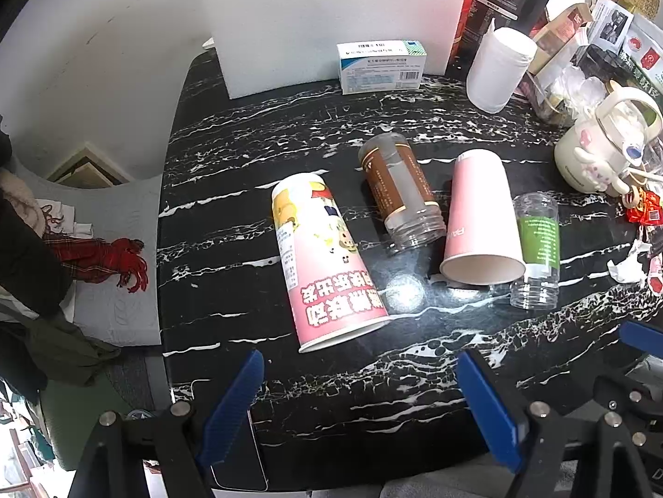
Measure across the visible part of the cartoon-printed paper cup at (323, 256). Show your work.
Physical size ≈ 7.0 cm
Edge pixels: (282, 270), (356, 246)
Size in pixels = √((356 - 282)² + (270 - 246)²) = 78 px
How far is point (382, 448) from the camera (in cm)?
27.1
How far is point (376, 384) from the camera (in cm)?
28.6
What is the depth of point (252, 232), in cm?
32.0
